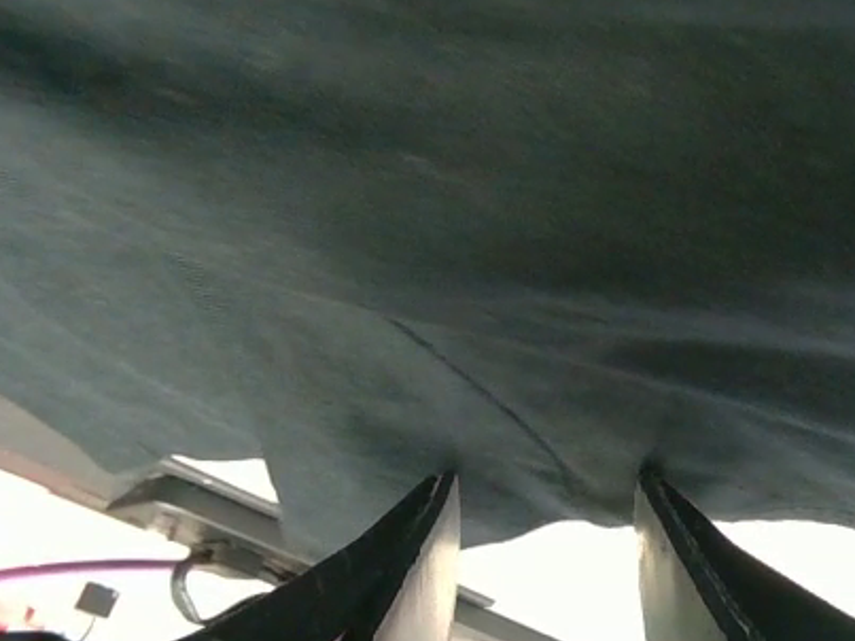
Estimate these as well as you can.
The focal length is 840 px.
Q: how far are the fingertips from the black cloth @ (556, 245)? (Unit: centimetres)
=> The gap is 6.5 centimetres.
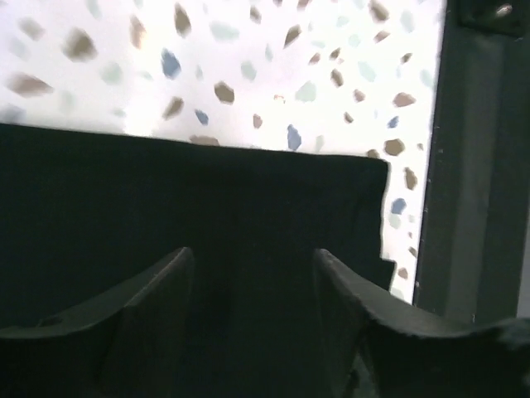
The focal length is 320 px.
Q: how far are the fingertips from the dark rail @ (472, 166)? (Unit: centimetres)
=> The gap is 23.9 centimetres.
